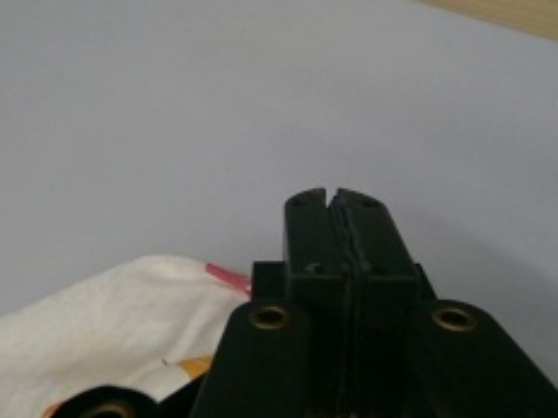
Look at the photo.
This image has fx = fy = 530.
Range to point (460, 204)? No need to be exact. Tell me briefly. That's 18 centimetres.
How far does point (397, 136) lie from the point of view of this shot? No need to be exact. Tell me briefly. Somewhere near 20 centimetres.
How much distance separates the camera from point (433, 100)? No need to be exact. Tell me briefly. Depth: 21 centimetres.
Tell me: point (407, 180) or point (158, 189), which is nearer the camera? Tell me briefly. Point (407, 180).
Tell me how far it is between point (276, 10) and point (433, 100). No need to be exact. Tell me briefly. Around 10 centimetres, point to point.
